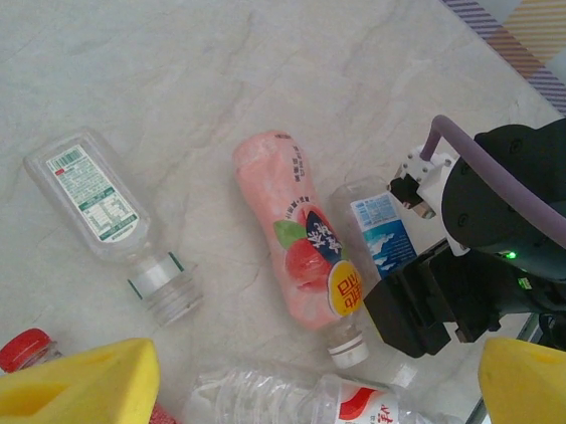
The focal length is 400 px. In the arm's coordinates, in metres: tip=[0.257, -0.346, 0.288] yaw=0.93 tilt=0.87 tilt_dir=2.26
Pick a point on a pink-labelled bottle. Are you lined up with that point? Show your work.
Pink-labelled bottle: at (320, 283)
Spot straight below the gripper: (235, 366)
Offset right in the picture ~ 0.058 m
Offset up in the picture ~ 0.059 m
Picture right, in the arm's axes = (cos(yaw), sin(yaw)) = (cos(0.93), sin(0.93)) = (0.598, 0.802)
Picture up, in the arm's axes = (-sin(yaw), cos(yaw)) = (-0.802, 0.598)
Move = offset right * picture right + offset up * picture up = 0.058 * (0.598, 0.802) + 0.059 * (-0.802, 0.598) = (-0.013, 0.082) m
Goal = tip + move = (0.257, -0.346) + (-0.013, 0.082) = (0.244, -0.264) m
Distance to move = sqrt((-0.013)**2 + 0.082**2) = 0.083 m
Lined up (within 0.02 m)? 0.083 >= 0.02, so no
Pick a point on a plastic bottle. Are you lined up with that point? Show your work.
Plastic bottle: at (76, 171)
Spot straight below the gripper: (235, 366)
Offset right in the picture ~ -0.127 m
Offset up in the picture ~ 0.132 m
Picture right, in the arm's axes = (cos(yaw), sin(yaw)) = (cos(0.93), sin(0.93)) = (0.598, 0.802)
Picture up, in the arm's axes = (-sin(yaw), cos(yaw)) = (-0.802, 0.598)
Move = offset right * picture right + offset up * picture up = -0.127 * (0.598, 0.802) + 0.132 * (-0.802, 0.598) = (-0.182, -0.023) m
Goal = tip + move = (0.257, -0.346) + (-0.182, -0.023) = (0.075, -0.369) m
Distance to move = sqrt((-0.182)**2 + (-0.023)**2) = 0.183 m
Lined up (within 0.02 m)? 0.183 >= 0.02, so no
